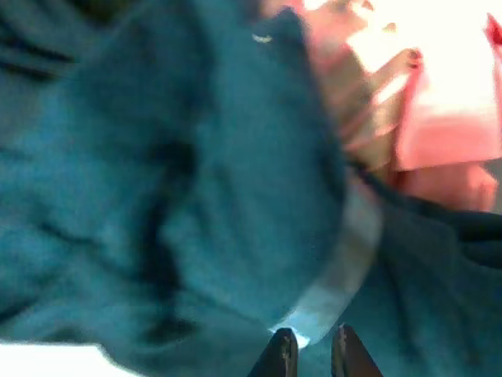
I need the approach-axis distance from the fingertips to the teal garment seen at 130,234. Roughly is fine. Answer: 3 centimeters
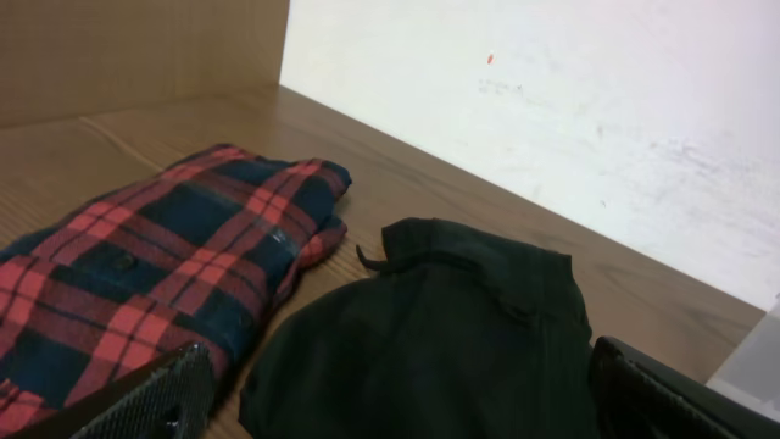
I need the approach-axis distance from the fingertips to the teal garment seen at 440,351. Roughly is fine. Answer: 12 centimeters
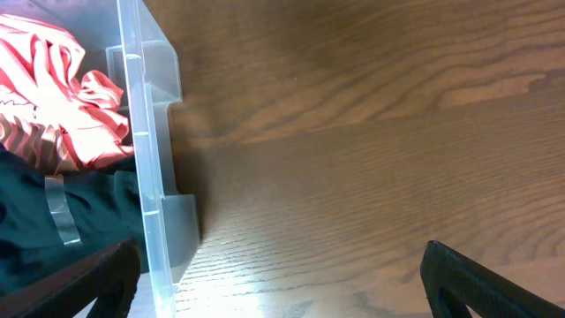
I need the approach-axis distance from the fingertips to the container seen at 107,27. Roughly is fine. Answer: 25 centimeters
